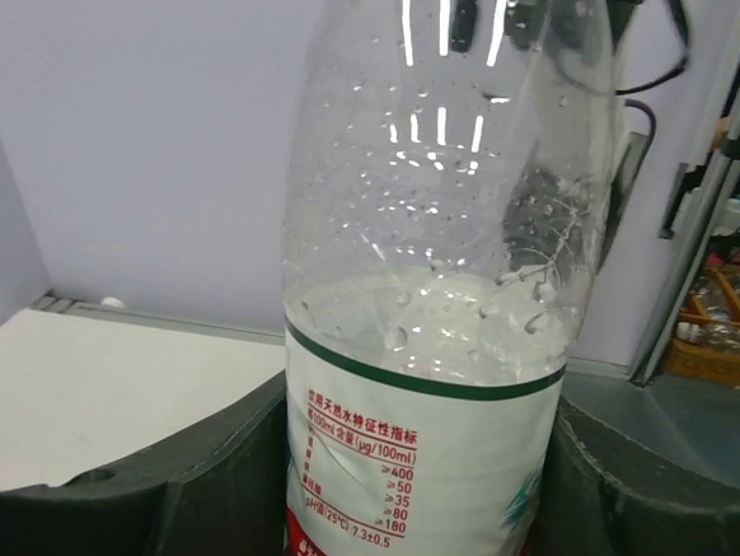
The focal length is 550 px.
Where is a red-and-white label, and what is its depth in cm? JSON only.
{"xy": [415, 467], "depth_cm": 8.1}
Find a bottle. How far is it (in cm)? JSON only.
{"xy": [453, 168], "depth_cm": 7.9}
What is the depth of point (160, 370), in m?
0.819
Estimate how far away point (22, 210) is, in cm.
87.9
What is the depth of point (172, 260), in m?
0.918
